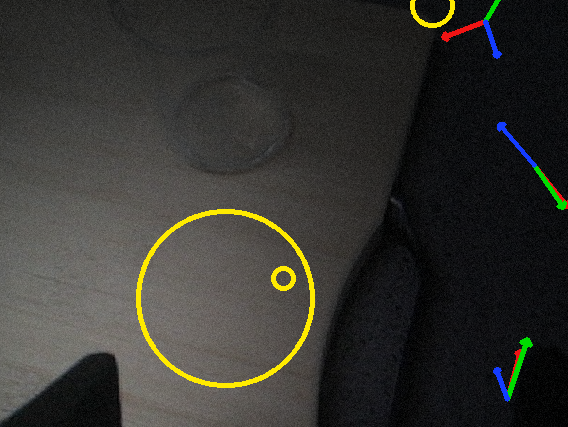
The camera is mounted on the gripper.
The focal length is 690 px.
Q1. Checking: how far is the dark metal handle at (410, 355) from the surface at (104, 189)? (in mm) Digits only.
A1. 115

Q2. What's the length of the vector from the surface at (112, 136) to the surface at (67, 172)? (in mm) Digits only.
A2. 20

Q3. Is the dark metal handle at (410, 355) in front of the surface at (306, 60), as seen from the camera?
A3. yes

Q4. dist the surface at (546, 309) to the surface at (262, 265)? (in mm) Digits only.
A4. 94

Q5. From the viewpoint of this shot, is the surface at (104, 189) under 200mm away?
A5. no

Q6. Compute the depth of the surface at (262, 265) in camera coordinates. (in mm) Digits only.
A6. 219

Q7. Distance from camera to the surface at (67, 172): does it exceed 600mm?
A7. no

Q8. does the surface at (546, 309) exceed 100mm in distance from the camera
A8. yes

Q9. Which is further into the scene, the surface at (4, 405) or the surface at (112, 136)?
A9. surface at (112, 136)

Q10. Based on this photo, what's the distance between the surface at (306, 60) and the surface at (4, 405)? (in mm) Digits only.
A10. 156

